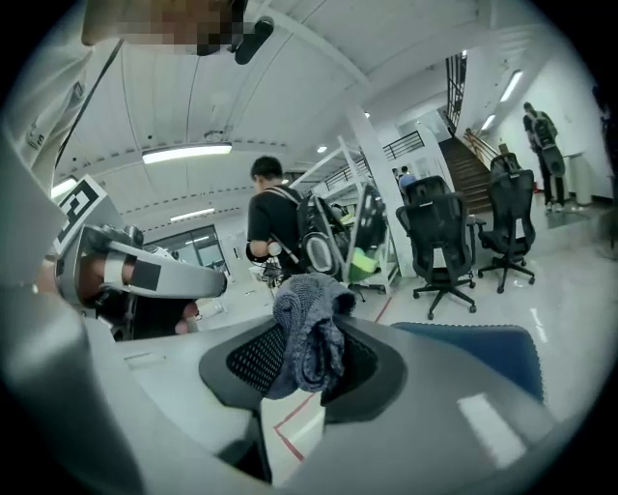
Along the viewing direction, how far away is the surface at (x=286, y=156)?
2.71 m.
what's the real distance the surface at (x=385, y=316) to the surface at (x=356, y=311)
0.35 m.
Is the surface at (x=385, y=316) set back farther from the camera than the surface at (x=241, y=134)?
No.
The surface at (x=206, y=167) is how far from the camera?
2.27 m.
